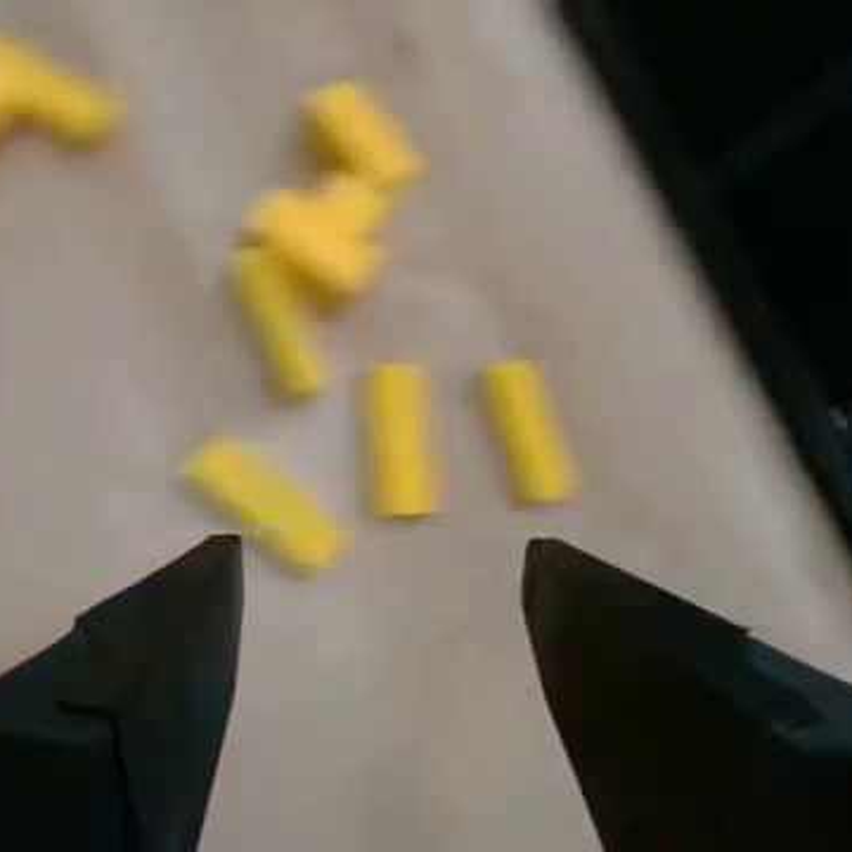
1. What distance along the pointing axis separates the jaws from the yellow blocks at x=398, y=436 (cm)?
26 cm
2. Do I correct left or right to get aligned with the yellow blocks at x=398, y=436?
right
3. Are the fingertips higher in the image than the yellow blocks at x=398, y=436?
no
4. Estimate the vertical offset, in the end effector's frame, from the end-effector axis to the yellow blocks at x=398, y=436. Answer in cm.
8 cm down
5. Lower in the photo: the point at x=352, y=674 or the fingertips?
the point at x=352, y=674
